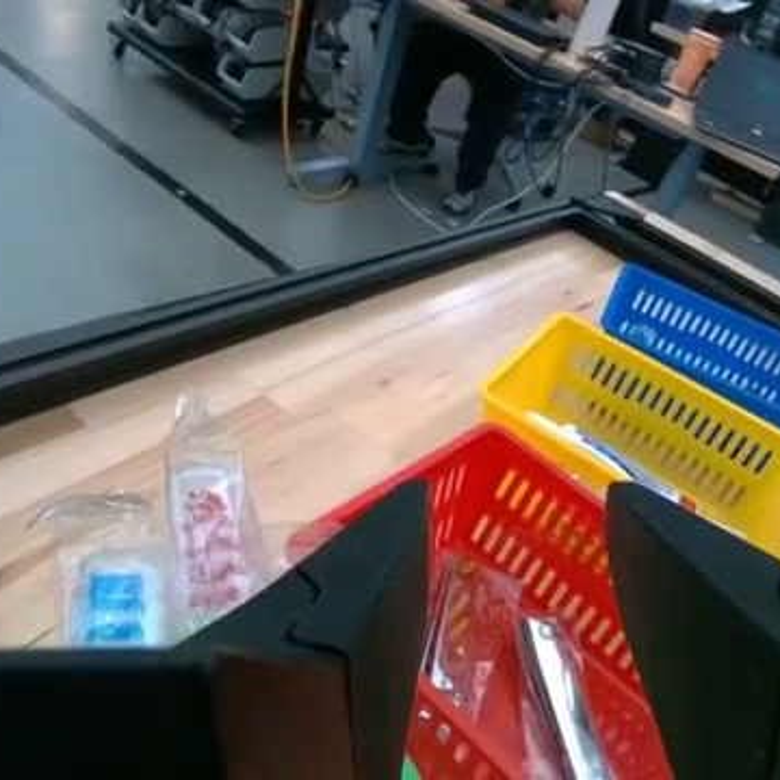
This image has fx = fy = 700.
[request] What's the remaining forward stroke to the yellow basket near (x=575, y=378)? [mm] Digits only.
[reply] 277
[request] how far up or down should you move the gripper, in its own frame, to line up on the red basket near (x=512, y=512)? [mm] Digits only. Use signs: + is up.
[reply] -87
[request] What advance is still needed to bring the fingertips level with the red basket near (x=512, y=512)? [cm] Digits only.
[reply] 15.7
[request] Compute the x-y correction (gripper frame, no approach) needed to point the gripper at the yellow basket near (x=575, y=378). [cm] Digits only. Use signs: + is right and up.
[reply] (+5.4, -6.9)
